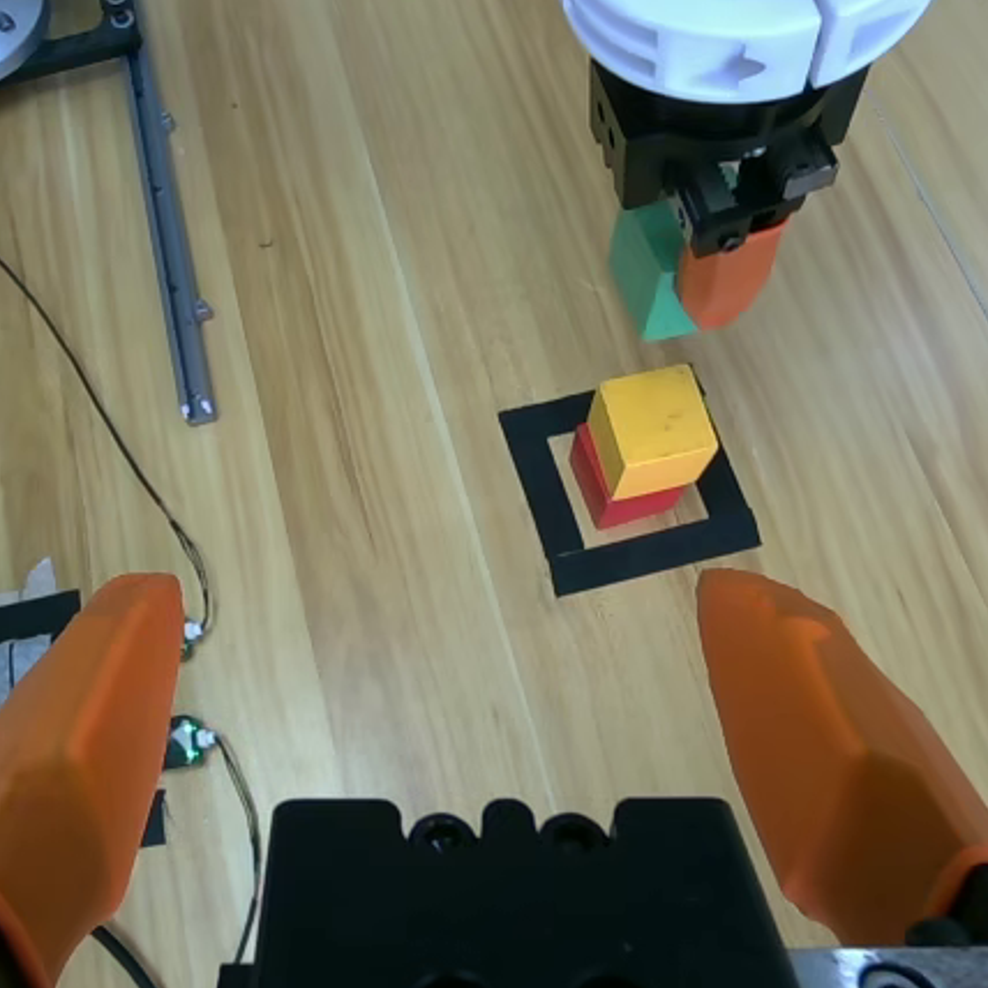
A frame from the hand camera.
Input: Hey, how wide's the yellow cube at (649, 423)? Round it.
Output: Approx. 5 centimeters
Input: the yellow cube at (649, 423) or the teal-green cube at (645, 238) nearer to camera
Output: The teal-green cube
